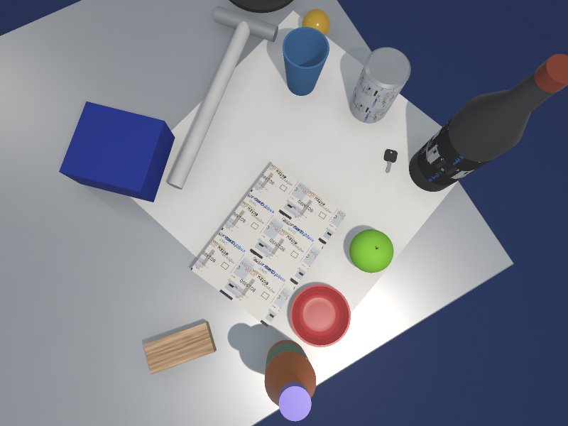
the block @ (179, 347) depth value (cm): 56.5
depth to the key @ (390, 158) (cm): 65.1
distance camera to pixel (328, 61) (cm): 68.7
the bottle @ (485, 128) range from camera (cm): 44.4
